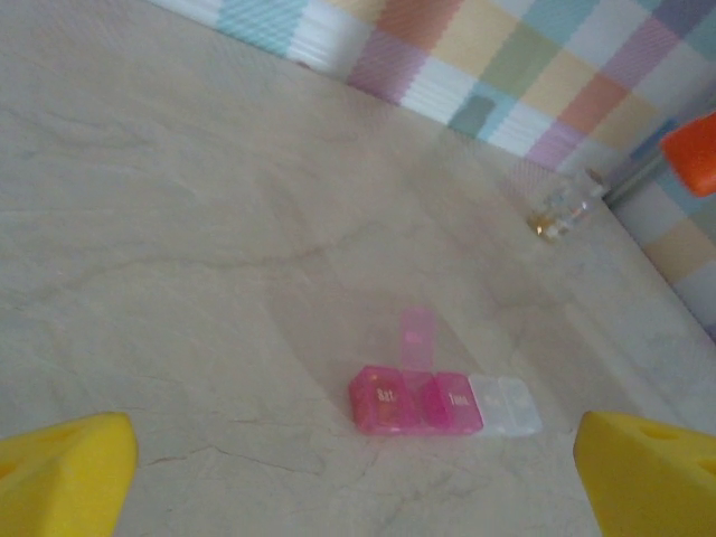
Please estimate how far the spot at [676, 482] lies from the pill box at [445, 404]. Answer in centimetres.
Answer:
roughly 21.9 centimetres
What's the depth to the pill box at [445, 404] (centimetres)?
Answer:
Close to 27.9 centimetres.
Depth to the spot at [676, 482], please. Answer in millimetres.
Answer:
The spot at [676, 482] sits about 66 millimetres away.
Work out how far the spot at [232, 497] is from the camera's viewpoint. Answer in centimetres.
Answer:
I'd estimate 20.6 centimetres.
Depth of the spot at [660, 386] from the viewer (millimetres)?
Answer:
About 481 millimetres from the camera.
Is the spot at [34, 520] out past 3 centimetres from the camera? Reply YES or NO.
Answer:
YES
